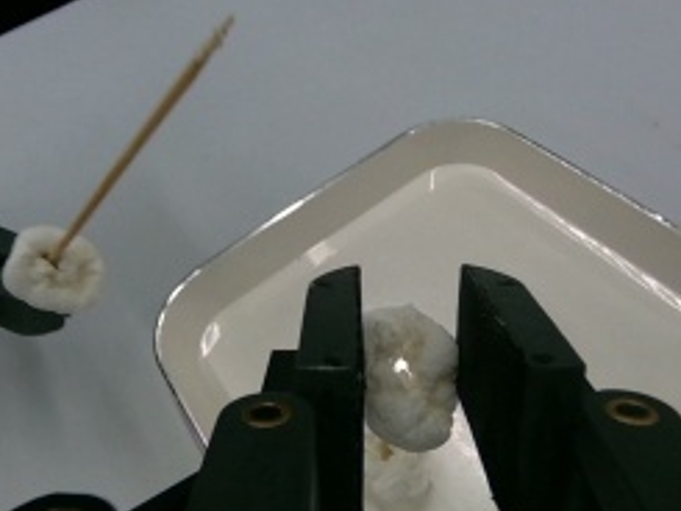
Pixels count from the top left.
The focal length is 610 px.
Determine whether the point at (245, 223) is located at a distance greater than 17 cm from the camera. Yep
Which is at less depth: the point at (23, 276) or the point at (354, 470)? point at (354, 470)
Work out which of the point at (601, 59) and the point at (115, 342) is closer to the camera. point at (115, 342)
